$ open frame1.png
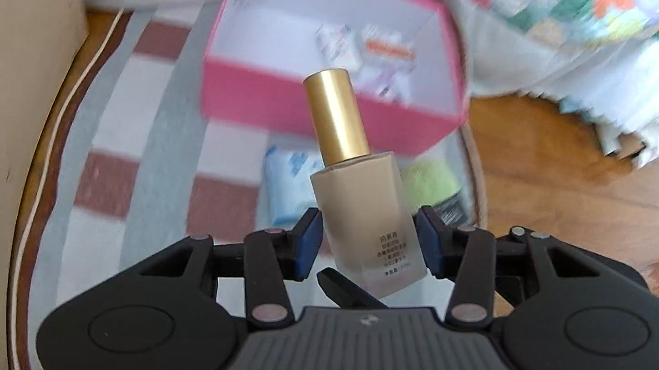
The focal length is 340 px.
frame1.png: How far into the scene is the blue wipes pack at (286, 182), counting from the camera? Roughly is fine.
around 342 millimetres
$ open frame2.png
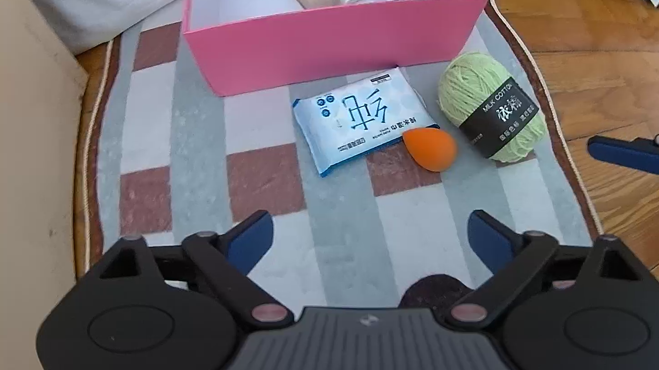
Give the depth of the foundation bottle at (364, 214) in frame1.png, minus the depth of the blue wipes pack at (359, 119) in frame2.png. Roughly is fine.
-184 millimetres
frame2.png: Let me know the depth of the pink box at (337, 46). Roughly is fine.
around 313 millimetres
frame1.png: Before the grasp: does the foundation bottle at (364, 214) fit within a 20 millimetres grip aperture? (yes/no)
no
